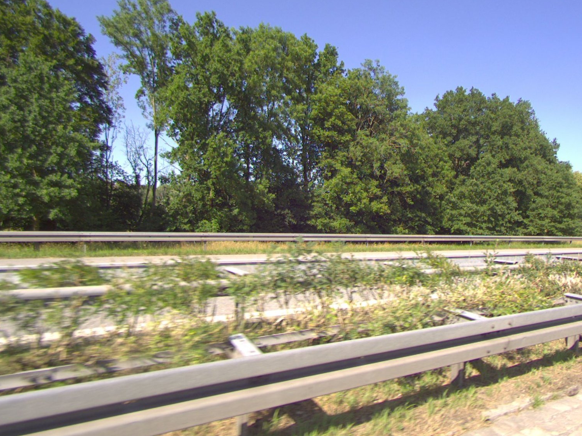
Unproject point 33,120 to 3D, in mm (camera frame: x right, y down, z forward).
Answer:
(-14772, -5384, 22748)

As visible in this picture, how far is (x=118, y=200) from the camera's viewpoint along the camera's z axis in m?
44.8

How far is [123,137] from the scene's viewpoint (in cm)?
4419

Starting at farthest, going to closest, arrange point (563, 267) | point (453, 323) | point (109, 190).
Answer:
point (109, 190) → point (563, 267) → point (453, 323)

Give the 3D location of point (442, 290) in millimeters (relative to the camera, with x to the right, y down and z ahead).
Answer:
(1570, 722, 3867)

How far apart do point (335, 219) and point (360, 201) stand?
3.63 m

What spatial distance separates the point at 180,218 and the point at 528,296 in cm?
3764

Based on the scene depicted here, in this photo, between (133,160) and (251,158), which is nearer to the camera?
(133,160)

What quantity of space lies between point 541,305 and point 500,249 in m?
18.0

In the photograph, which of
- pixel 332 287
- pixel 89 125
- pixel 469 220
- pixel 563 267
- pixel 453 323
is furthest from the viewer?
pixel 469 220

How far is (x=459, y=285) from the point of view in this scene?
12.7ft

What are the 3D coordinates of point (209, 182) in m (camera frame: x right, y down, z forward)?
(-8.82, -3.75, 42.08)

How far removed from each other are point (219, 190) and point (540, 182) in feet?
156

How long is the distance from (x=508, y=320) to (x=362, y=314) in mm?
1401

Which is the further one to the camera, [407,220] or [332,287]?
[407,220]

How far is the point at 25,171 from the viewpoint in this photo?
2265cm

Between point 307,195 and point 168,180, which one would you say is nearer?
point 168,180

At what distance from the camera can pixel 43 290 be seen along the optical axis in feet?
8.61

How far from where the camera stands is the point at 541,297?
361 centimetres

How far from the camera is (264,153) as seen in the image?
126 feet

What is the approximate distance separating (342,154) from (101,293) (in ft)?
137

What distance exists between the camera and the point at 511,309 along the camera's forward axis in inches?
132

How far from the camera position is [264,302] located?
120 inches
